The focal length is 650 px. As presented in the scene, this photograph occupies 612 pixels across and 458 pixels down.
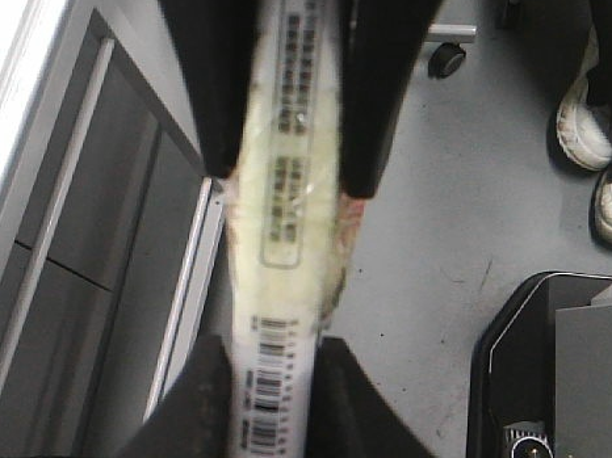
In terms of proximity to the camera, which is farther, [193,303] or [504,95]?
[504,95]

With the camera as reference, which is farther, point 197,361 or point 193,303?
point 193,303

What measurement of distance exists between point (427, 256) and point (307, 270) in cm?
101.8

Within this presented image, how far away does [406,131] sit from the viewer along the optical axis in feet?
3.862

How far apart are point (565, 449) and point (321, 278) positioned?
784 millimetres

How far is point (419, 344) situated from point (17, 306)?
0.757m

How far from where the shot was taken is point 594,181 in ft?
3.588

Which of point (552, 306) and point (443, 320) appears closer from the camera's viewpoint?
point (552, 306)

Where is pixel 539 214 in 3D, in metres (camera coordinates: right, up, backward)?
(0.379, 0.024, -1.082)

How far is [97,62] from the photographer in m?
0.446

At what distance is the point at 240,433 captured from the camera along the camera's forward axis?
0.331 ft

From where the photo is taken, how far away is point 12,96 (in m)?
0.314

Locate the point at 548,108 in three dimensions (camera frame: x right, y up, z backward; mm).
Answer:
(417, 209, -1138)

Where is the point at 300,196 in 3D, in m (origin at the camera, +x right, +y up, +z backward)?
(-0.001, 0.005, -0.095)

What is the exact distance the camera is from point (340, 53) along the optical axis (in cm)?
9.2

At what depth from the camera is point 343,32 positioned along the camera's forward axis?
0.298 ft

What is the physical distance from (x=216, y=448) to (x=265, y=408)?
1.5 centimetres

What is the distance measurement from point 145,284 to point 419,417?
505mm

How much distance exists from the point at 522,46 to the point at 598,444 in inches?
29.13

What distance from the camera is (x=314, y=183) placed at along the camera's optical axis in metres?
0.095

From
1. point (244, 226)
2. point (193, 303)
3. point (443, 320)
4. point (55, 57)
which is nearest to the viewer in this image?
point (244, 226)

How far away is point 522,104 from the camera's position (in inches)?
45.34

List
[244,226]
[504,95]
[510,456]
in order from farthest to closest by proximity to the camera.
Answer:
[504,95] → [510,456] → [244,226]
